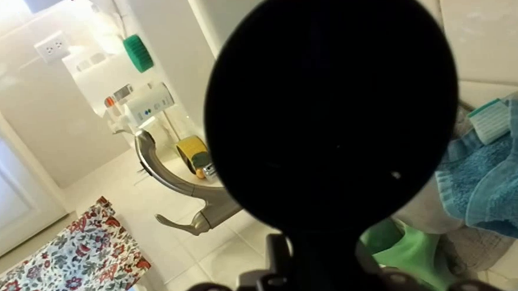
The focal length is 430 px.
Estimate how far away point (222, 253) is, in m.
1.140
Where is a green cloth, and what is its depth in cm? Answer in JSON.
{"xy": [404, 250], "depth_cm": 52.0}
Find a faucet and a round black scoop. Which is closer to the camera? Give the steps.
Faucet: at (221, 208), depth ≈ 104.2 cm
Round black scoop: at (331, 105), depth ≈ 11.8 cm
Compare the depths: 11.8 < 104.2
Closer: round black scoop
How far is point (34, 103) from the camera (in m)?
1.949
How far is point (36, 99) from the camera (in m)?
1.943
